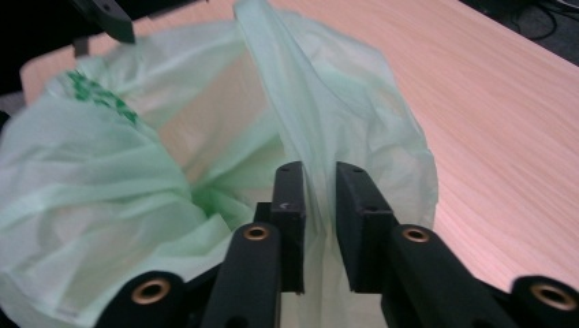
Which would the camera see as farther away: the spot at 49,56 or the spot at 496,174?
spot at 49,56

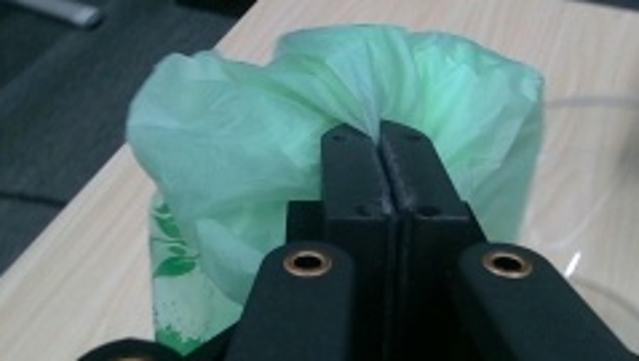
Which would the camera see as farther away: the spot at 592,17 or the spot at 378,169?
spot at 592,17

